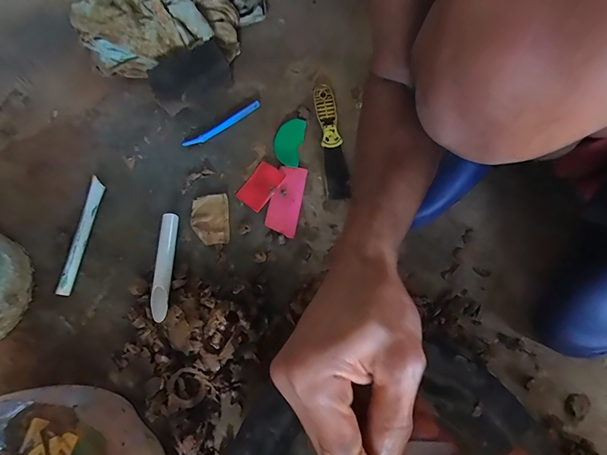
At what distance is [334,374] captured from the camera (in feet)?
0.636

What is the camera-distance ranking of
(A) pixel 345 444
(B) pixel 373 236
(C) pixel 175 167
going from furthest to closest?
(C) pixel 175 167 > (B) pixel 373 236 > (A) pixel 345 444

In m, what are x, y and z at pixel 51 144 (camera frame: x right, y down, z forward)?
(-0.396, -0.131, 0.597)

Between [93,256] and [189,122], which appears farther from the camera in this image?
[189,122]

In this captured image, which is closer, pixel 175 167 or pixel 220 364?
pixel 220 364

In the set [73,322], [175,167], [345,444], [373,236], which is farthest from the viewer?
[175,167]

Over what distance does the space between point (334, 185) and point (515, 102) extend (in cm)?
40.5

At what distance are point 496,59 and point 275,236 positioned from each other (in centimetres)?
41.0

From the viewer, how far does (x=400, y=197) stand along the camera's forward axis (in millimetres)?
285

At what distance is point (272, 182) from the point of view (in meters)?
0.560

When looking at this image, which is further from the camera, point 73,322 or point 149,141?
point 149,141

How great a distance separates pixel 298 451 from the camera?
0.381m

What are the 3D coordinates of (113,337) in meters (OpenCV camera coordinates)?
(-0.255, 0.147, 0.508)

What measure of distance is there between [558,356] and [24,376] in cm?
69.0

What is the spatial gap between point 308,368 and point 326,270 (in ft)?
1.111

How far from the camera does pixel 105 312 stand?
1.693 ft

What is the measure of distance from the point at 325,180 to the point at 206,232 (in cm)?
19.1

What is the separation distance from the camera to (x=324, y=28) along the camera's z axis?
2.099 ft

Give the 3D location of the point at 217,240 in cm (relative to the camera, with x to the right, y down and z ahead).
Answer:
(-12.3, 1.9, 53.8)

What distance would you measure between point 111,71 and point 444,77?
2.022 feet

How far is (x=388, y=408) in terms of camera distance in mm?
199

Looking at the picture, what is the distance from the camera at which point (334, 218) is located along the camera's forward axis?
0.548 m

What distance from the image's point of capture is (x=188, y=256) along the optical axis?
1.744ft
